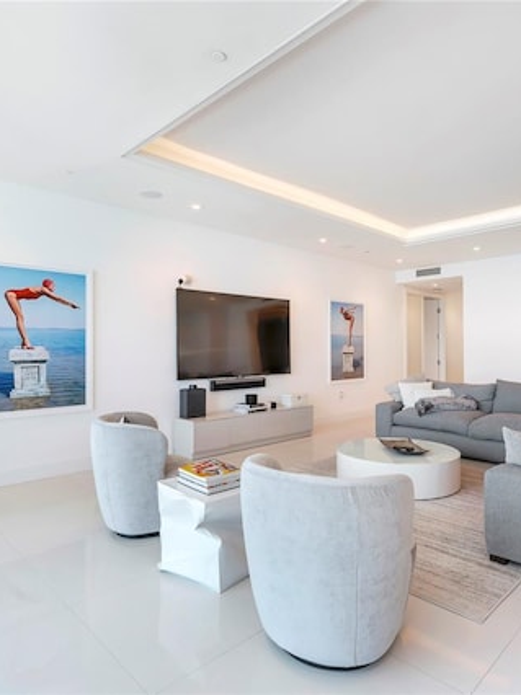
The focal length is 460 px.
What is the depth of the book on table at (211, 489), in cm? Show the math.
Endpoints: (177, 483), (239, 485)
Actual size: about 33.9 cm
Size in pixels = sqrt((239 - 177)^2 + (485 - 483)^2) = 62 px
Depth = focal length * actual size / size in pixels = 460 * 33.9 / 62 = 251.5 cm
